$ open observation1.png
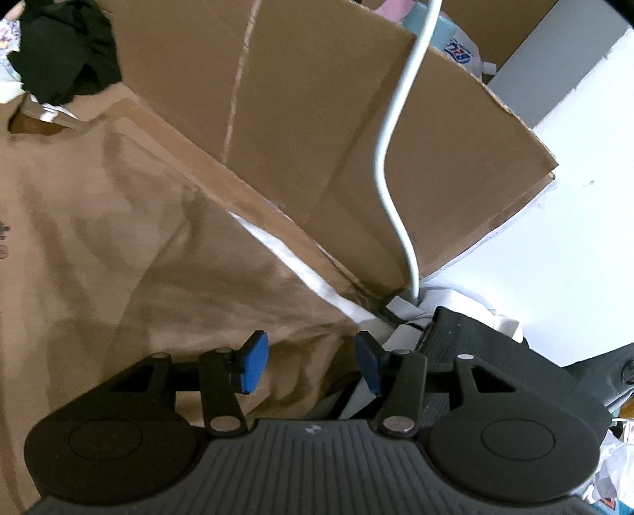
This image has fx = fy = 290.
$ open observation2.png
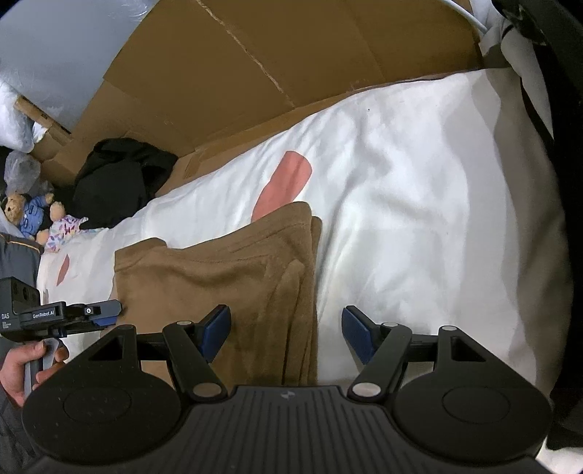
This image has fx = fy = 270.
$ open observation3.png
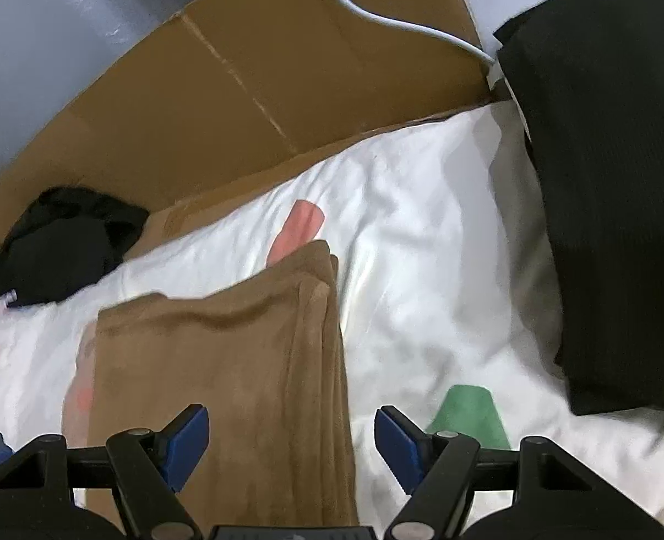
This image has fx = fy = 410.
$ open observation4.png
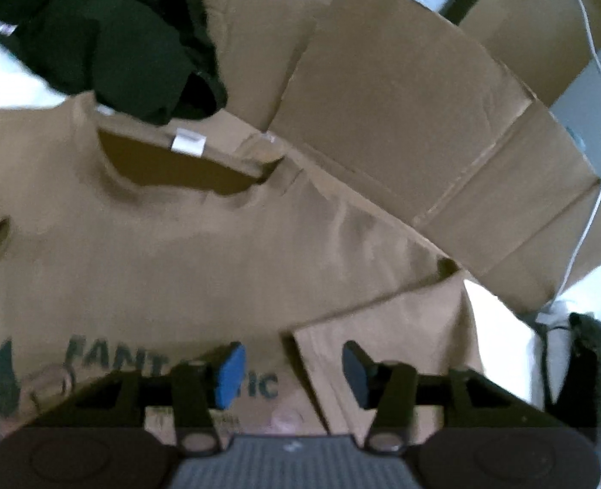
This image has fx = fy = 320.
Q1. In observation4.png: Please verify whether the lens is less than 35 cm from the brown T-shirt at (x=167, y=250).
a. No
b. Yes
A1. b

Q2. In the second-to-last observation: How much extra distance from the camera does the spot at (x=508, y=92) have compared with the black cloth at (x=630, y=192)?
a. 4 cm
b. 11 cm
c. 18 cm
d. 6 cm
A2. c

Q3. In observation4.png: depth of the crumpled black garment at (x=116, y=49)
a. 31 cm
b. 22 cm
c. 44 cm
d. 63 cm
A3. b

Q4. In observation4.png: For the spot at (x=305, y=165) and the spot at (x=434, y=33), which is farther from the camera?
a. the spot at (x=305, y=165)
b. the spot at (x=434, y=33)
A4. a

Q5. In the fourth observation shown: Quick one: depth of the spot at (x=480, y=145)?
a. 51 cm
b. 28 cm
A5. b

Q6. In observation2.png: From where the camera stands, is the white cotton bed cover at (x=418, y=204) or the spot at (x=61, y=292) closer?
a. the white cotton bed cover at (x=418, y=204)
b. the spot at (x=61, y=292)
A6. a

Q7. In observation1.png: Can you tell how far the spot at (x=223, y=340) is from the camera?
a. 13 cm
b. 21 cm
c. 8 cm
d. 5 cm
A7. b

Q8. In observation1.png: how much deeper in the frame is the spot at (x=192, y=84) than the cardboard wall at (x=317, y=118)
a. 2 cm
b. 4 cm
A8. b

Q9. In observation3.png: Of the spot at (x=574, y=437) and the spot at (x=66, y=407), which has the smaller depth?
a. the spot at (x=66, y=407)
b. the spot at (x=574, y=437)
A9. b

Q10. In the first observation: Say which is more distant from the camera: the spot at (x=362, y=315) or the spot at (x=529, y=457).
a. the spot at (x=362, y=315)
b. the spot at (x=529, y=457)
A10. a

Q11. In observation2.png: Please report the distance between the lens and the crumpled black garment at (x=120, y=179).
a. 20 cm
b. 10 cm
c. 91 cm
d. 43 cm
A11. d

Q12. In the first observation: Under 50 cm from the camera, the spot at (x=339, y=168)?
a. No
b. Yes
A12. b

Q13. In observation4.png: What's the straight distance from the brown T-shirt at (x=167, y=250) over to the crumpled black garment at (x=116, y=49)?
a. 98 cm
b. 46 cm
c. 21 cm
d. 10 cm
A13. c

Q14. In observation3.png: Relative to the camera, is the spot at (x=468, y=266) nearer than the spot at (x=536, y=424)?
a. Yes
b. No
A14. b

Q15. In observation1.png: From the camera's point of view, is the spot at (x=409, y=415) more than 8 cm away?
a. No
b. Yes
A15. a

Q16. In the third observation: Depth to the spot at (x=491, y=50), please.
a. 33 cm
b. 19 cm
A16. a

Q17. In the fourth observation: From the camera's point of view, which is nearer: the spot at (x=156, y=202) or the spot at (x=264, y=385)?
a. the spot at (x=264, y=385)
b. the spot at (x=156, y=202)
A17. a

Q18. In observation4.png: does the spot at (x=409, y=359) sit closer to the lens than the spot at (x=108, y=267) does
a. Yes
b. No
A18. b

